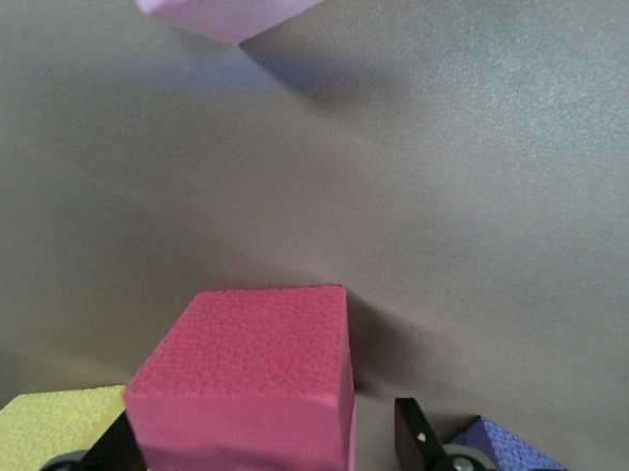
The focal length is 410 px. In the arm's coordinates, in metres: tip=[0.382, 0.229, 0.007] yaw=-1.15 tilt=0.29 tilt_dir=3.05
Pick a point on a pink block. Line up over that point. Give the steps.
Pink block: at (239, 404)
Going straight down, the gripper lands at: (280, 384)
Error right in the image ≈ 0.002 m
Error up in the image ≈ 0.044 m (as if seen from straight overhead; perspective puts the point's pixel below the landing spot)
Image right, in the arm's axes = (cos(yaw), sin(yaw)) = (cos(-1.15), sin(-1.15)) = (0.408, -0.913)
Image up, in the arm's axes = (-sin(yaw), cos(yaw)) = (0.913, 0.408)
Move = error right * image right + error up * image up = 0.002 * (0.408, -0.913) + 0.044 * (0.913, 0.408) = (0.041, 0.016) m
New position = tip + move = (0.382, 0.229) + (0.041, 0.016) = (0.423, 0.245) m
Length of the move = sqrt(0.041^2 + 0.016^2) = 0.044 m
Lined up already (within 0.02 m)? 0.044 >= 0.02, so no
